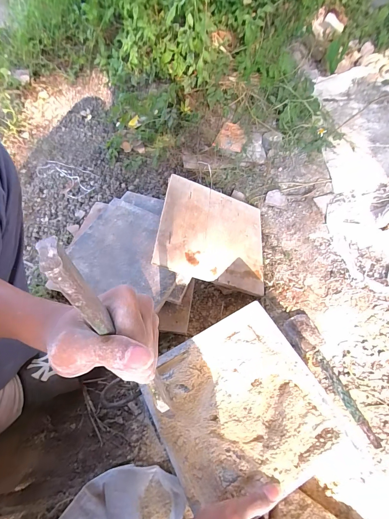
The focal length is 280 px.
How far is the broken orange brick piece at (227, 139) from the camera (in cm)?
85.4
